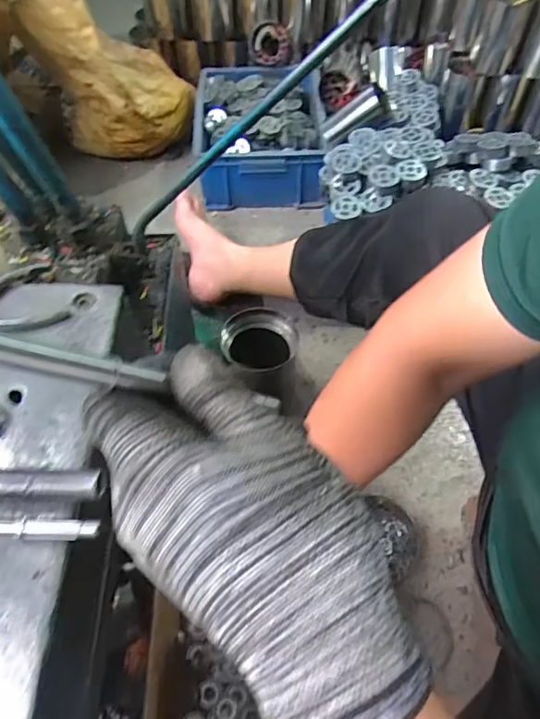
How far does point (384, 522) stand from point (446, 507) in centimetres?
10.7

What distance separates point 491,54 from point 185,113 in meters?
0.725

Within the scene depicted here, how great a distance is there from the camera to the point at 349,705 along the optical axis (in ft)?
0.509

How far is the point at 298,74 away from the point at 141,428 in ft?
1.212

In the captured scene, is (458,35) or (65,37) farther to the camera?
(458,35)

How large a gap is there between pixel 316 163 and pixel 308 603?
111.9 centimetres

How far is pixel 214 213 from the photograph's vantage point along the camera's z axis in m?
1.254

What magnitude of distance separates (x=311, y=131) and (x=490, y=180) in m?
0.475

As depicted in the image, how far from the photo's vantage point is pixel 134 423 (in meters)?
0.189

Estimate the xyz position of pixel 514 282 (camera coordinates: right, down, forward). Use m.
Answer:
(0.152, -0.048, 0.322)

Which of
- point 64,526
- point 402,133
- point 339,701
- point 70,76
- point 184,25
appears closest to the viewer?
point 339,701

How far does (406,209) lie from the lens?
678mm

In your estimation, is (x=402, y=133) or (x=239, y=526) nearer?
(x=239, y=526)

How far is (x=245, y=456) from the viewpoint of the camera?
17.6cm

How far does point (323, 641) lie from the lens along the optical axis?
0.161 meters

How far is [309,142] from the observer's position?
1.206 meters

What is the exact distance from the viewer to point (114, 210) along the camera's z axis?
0.664m

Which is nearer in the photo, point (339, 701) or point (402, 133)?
point (339, 701)

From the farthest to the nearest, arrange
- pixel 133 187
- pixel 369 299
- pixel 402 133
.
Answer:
pixel 133 187 > pixel 402 133 > pixel 369 299

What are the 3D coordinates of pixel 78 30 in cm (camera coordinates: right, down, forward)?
(-37.3, -64.0, 101.0)

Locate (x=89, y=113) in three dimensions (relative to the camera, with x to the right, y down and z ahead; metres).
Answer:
(-0.441, -0.602, 1.271)

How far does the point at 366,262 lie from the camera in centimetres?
70.4

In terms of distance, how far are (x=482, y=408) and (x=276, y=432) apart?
1.355 ft
